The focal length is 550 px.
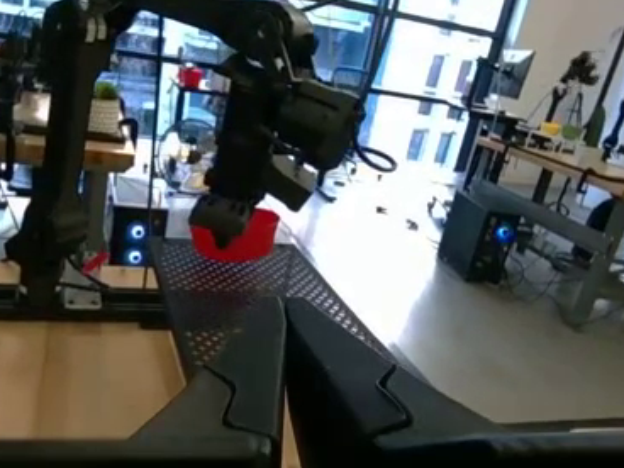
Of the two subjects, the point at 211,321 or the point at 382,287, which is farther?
the point at 382,287

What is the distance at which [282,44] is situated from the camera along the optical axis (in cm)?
51.2

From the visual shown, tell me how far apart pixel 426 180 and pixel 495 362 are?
2927mm

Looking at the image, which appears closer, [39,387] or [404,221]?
[39,387]

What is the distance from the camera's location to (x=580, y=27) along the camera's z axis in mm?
4923

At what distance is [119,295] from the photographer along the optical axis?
80.1cm

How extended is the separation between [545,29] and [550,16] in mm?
116

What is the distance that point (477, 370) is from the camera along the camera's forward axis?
266.2cm

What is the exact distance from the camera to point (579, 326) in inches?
134.82

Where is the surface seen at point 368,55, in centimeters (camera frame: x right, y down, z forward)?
(49.2, -160.7, 505.1)

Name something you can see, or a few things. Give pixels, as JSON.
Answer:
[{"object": "rack", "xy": [245, 297]}]

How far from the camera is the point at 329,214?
455.2 cm

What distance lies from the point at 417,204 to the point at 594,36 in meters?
1.964

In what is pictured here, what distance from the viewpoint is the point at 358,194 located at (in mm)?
5187

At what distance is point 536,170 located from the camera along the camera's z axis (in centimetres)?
409.4

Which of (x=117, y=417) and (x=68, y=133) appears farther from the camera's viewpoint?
(x=68, y=133)

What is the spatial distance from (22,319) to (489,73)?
15.106 ft

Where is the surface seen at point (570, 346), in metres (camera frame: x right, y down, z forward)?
(1.371, 0.605, 3.148)
